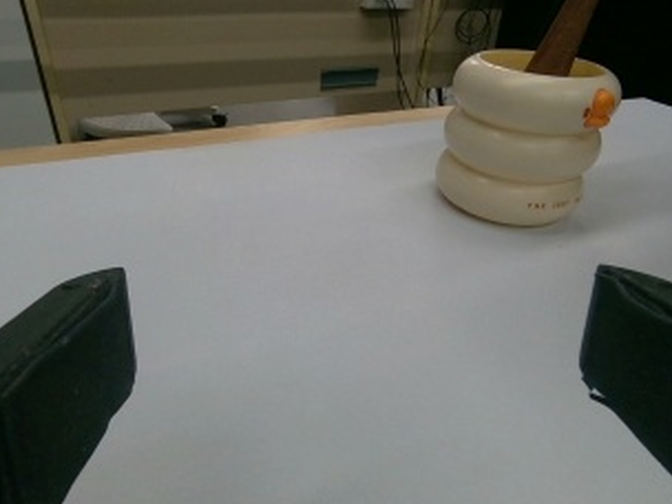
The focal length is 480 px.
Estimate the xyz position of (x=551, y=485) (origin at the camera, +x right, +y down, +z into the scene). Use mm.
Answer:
(79, 86, 180)

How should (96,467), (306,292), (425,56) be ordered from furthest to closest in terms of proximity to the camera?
(425,56), (306,292), (96,467)

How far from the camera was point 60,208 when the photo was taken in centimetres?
31.6

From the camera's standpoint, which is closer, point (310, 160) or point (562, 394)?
point (562, 394)

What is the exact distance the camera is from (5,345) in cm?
5.9

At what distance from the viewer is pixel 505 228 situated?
337mm

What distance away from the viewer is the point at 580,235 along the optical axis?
33.6cm

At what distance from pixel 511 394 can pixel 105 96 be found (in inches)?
54.82

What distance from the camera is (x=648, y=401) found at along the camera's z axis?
0.271ft

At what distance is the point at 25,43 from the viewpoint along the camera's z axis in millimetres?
1114

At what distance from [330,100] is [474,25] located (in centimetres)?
54.5

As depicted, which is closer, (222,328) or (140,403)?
(140,403)

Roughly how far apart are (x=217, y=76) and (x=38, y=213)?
4.004 feet

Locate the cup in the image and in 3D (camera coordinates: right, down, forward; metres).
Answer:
(525, 142), at (0.117, -0.068, 0.306)

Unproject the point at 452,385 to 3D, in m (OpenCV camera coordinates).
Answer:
(0.051, 0.059, 0.215)

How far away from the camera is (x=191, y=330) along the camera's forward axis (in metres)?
0.230

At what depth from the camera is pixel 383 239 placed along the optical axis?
0.313 meters

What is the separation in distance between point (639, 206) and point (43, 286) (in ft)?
1.359
